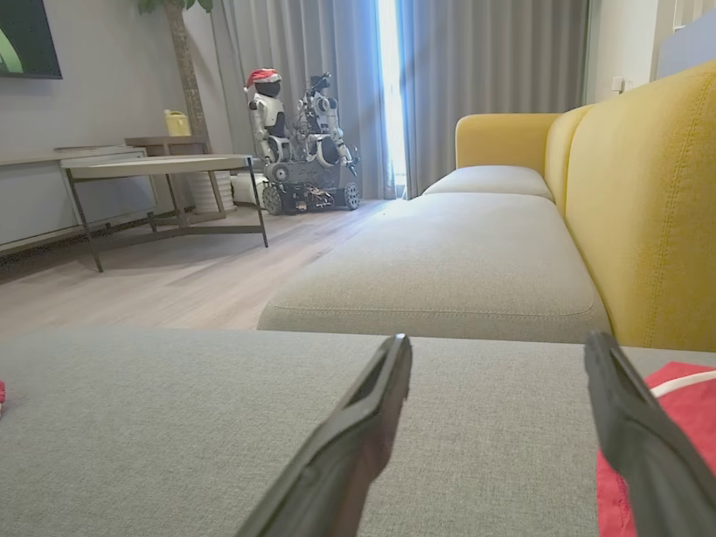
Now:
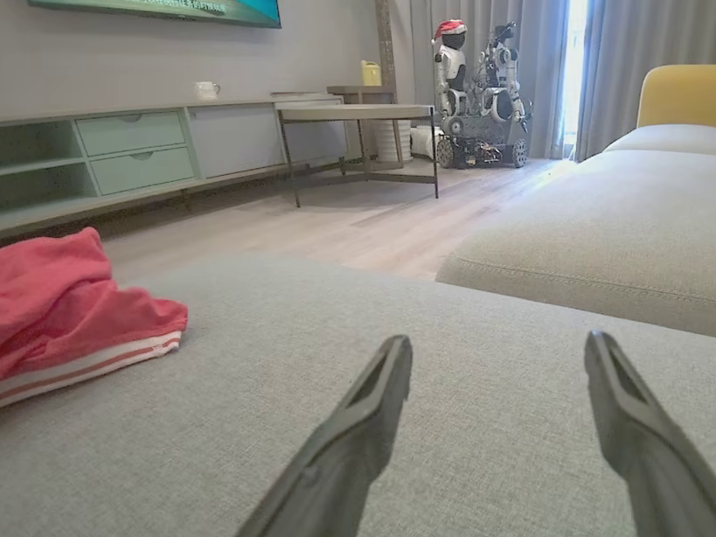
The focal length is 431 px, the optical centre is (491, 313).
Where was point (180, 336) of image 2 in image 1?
[0, 407]
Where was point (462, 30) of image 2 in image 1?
[276, 78]
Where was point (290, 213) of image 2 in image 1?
[91, 280]
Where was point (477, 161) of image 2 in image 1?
[308, 206]
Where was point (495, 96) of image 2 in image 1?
[319, 142]
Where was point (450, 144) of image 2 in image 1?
[277, 191]
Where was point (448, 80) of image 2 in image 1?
[266, 128]
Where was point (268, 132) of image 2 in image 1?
[55, 192]
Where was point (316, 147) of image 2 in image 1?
[118, 204]
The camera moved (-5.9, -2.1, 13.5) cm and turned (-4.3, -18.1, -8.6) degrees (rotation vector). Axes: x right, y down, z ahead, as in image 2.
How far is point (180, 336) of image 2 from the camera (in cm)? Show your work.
Match in image 1: (0, 407)
Lens distortion: too large to triangulate
Depth by eye: about 29.8 cm
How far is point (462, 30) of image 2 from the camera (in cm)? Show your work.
Match in image 1: (276, 78)
Lens distortion: small
Without the rotation = (276, 78) rotated by (4.3, 18.1, 8.6) degrees = (458, 38)
Disparity in y = 38 - 30 = 8 px, too small to triangulate
Depth by eye: about 333.0 cm
